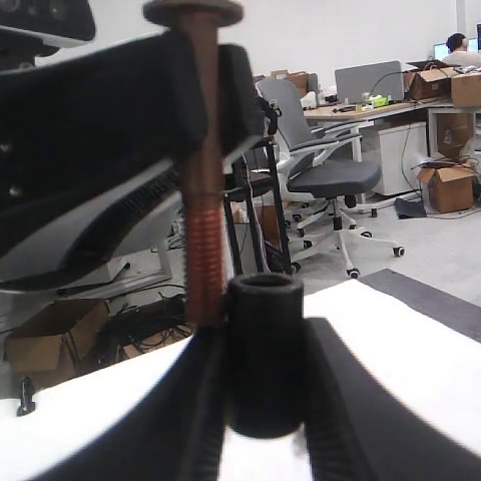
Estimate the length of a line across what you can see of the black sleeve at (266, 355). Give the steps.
Real size ≈ 3.5 cm
Opposite edges: (266, 273), (266, 439)
Size in the image = 439 − 273 = 166 px
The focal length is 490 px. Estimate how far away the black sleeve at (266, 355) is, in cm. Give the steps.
Distance = focal length × real size ÷ size in the image = 490 × 3.5 ÷ 166 = 10.3 cm
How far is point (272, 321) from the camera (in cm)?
10.5
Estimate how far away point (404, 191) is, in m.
3.56
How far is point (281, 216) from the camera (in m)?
2.37
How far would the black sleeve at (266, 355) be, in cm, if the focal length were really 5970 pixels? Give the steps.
Distance = focal length × real size ÷ size in the image = 5970 × 3.5 ÷ 166 = 125.9 cm
